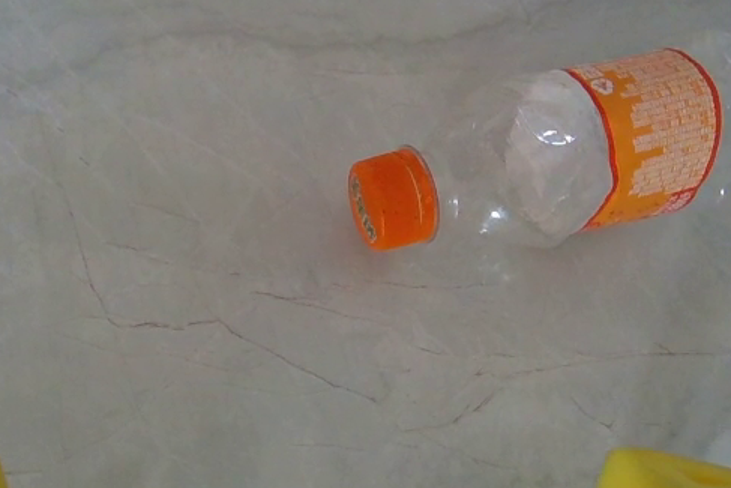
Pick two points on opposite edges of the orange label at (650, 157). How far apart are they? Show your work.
True size ~ 5.3 cm
Edge pixels: (640, 57), (656, 215)
Apparent size = sqrt((656 - 640)**2 + (215 - 57)**2) = 159 px
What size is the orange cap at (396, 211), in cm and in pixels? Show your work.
True size ~ 2.9 cm
Edge pixels: (383, 155), (405, 244)
Apparent size = sqrt((405 - 383)**2 + (244 - 155)**2) = 92 px
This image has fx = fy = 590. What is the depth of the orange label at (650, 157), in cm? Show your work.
Distance = focal length * true size / apparent size = 590 * 5.3 / 159 = 19.7 cm
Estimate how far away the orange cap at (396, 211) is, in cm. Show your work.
Distance = focal length * true size / apparent size = 590 * 2.9 / 92 = 18.6 cm
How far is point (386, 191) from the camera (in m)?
0.180
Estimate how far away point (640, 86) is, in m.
0.180
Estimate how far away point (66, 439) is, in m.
0.182
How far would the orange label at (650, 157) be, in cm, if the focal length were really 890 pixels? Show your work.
Distance = focal length * true size / apparent size = 890 * 5.3 / 159 = 29.7 cm
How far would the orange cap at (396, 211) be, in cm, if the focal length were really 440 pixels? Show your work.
Distance = focal length * true size / apparent size = 440 * 2.9 / 92 = 13.9 cm
